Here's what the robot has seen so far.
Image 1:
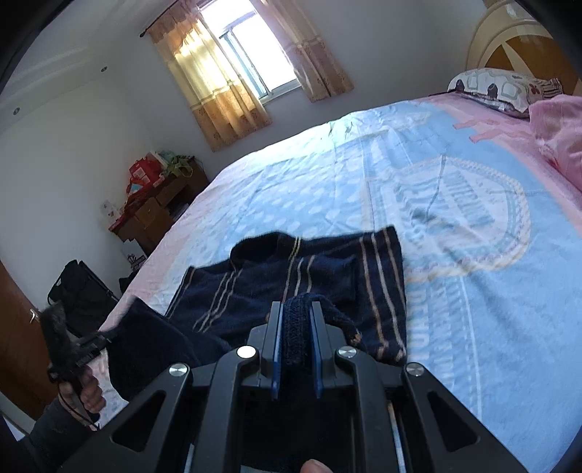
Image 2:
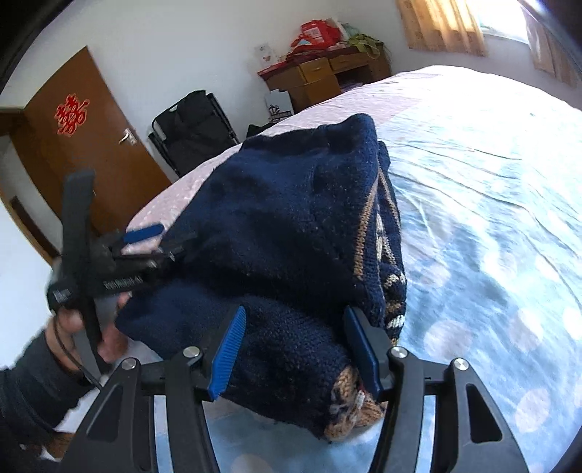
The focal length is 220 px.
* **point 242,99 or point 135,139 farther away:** Point 242,99
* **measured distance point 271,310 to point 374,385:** 74 mm
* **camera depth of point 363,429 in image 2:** 97 mm
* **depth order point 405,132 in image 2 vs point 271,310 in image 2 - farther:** Point 405,132 in image 2
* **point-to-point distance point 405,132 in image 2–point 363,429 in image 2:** 415 mm
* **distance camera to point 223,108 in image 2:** 1589 mm
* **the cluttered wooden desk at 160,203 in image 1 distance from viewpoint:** 1867 mm
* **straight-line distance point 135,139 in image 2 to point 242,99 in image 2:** 995 mm
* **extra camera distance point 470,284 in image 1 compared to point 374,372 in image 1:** 134 mm
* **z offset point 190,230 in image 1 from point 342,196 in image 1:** 325 mm
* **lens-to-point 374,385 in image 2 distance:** 65 mm
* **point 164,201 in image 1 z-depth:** 1907 mm
